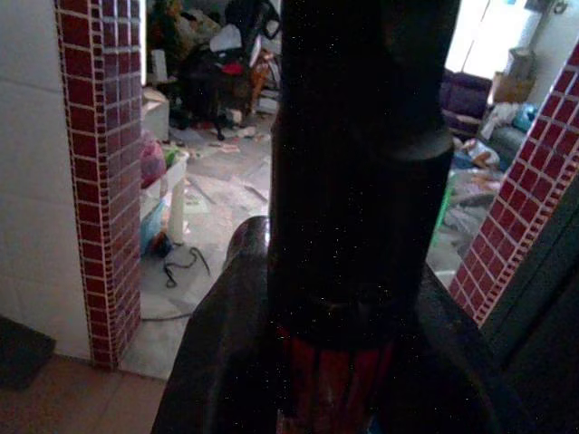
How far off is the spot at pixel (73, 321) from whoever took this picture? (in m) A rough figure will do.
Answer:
It's 0.90 meters away.
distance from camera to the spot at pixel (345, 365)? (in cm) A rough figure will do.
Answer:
6 centimeters or so.
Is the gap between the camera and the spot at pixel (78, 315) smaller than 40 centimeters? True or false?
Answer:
False
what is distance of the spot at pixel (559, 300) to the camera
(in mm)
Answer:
The depth is 740 millimeters.
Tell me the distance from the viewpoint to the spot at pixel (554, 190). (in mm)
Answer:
It's about 667 millimeters away.
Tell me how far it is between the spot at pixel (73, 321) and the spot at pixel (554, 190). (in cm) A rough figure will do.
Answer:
It comes to 108 centimeters.
